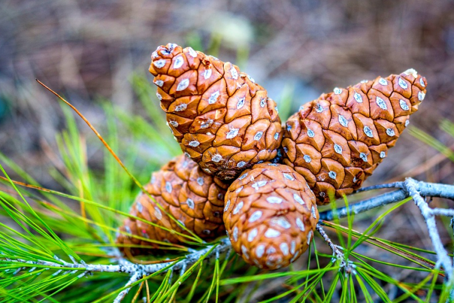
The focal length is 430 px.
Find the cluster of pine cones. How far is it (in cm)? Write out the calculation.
Pixel: (260, 155)
Endpoints: (137, 199), (420, 102)
Apparent size = sqrt((420 - 137)**2 + (199 - 102)**2) = 299 px
Real size ~ 14.8 cm
Distance from the camera = focal length * real size / apparent size = 430 * 14.8 / 299 = 21.3 cm
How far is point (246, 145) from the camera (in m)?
0.213
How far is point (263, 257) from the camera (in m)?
0.181
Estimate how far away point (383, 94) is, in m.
0.215
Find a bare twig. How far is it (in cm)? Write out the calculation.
Pixel: (336, 253)
Endpoints: (316, 224), (353, 273)
Apparent size = sqrt((353 - 316)**2 + (273 - 224)**2) = 61 px
Real size ~ 2.8 cm
Distance from the camera = focal length * real size / apparent size = 430 * 2.8 / 61 = 19.7 cm
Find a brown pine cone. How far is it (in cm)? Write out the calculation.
Pixel: (350, 132)
Endpoints: (299, 172), (420, 76)
Apparent size = sqrt((420 - 299)**2 + (172 - 76)**2) = 154 px
Real size ~ 7.7 cm
Distance from the camera = focal length * real size / apparent size = 430 * 7.7 / 154 = 21.5 cm
